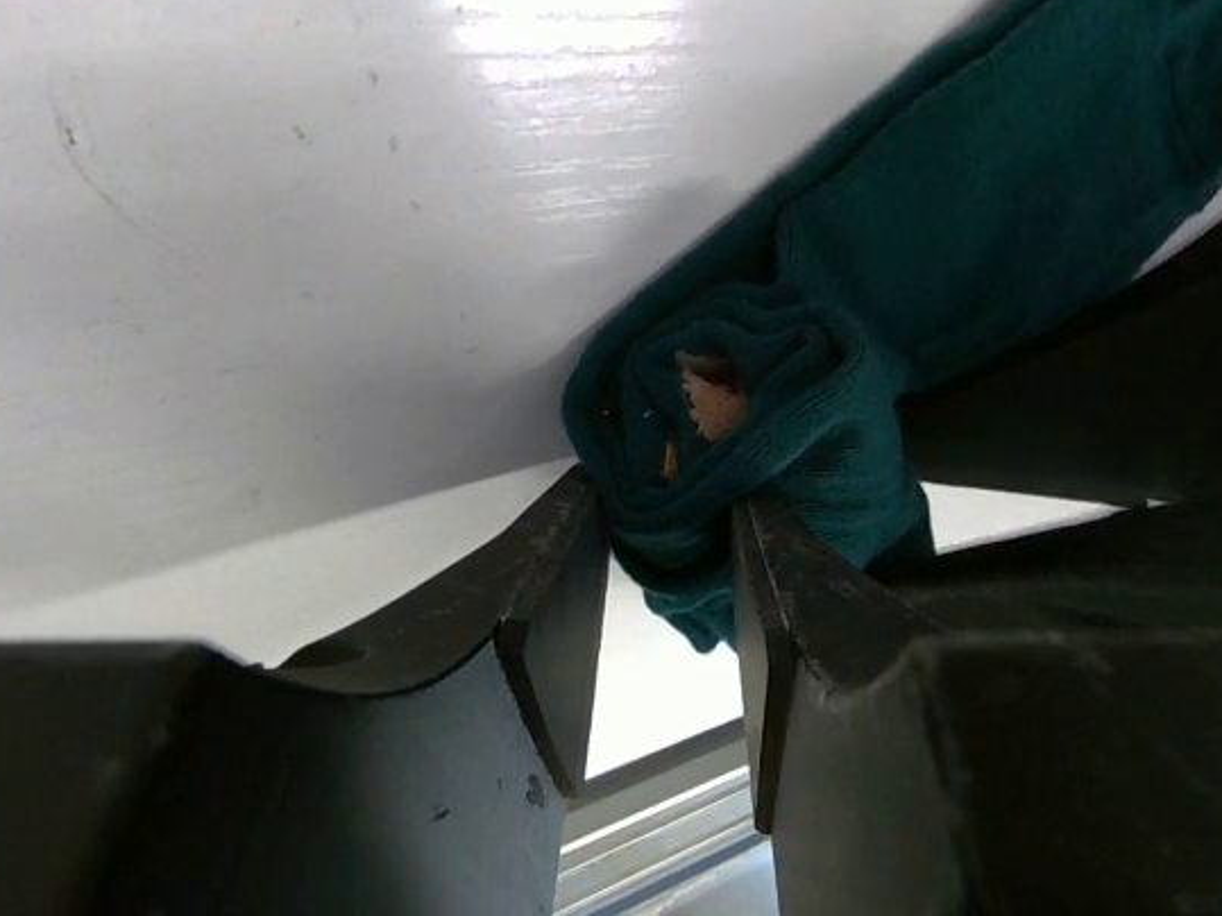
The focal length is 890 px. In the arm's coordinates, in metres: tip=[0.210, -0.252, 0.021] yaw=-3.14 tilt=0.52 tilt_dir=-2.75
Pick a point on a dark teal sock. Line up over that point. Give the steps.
Dark teal sock: pixel (1005, 184)
Going straight down, the gripper lands at: (667, 481)
Gap right in the image: about 0.071 m
Gap up in the image: about 0.034 m
Image right, in the arm's axes = (cos(yaw), sin(yaw)) = (cos(-3.14), sin(-3.14)) = (-1.000, -0.002)
Image up, in the arm's axes = (-sin(yaw), cos(yaw)) = (0.002, -1.000)
Move = gap right * image right + gap up * image up = 0.071 * (-1.000, -0.002) + 0.034 * (0.002, -1.000) = (-0.071, -0.034) m
Goal = tip + move = (0.210, -0.252) + (-0.071, -0.034) = (0.139, -0.286) m
Length of the move = sqrt((-0.071)^2 + (-0.034)^2) = 0.079 m
Lined up already (within 0.02 m)? 0.079 >= 0.02, so no
